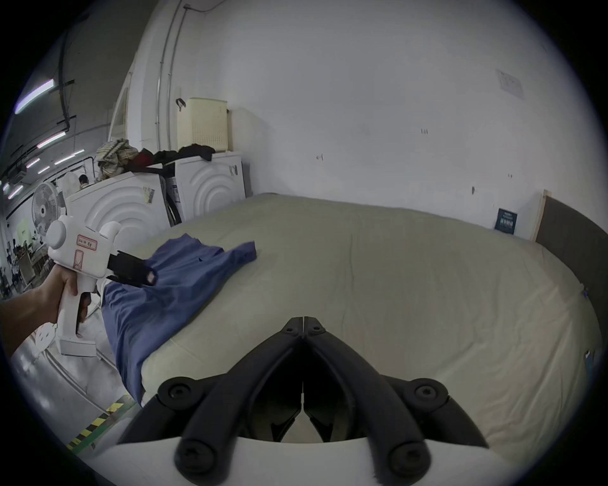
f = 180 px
Find the distance between the spot at column 274, row 307 and the camera. Give it in centimetres. Reply in plain English.

31.6 centimetres, roughly.

depth from camera for the spot at column 292, row 88
Give it in centimetres. Reply in plain English.

Close to 94.1 centimetres.

Ranking the spot at column 263, row 198 and the spot at column 396, row 302 by distance from the camera, which comes out farther? Reply in plain English.

The spot at column 263, row 198, by depth.

How much farther into the scene does the spot at column 270, row 134 lie than the spot at column 173, row 246? Give it in centimetres. Reply in plain English.

Around 64.9 centimetres, I think.

For this image, determine the depth of the spot at column 447, row 322. Give it in centimetres. Reply in plain English.

That's 23.7 centimetres.

